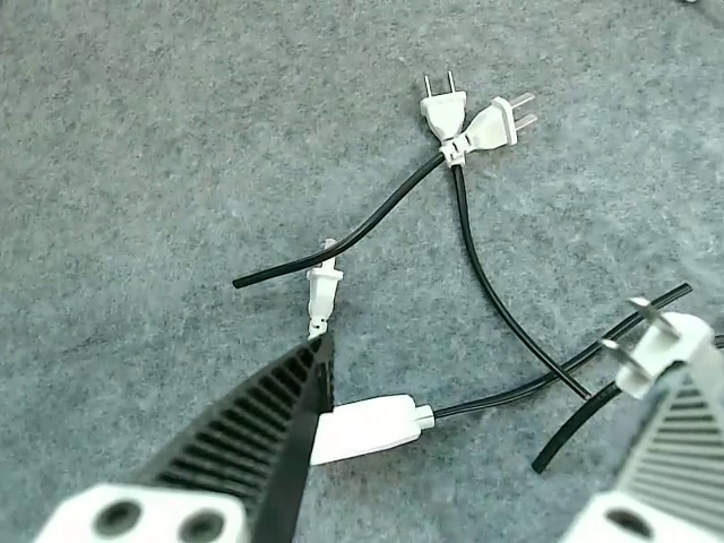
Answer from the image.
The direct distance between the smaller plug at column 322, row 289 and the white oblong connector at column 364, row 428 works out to 67 mm.
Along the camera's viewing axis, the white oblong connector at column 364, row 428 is 209 mm out.
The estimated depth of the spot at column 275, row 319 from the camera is 257 mm.
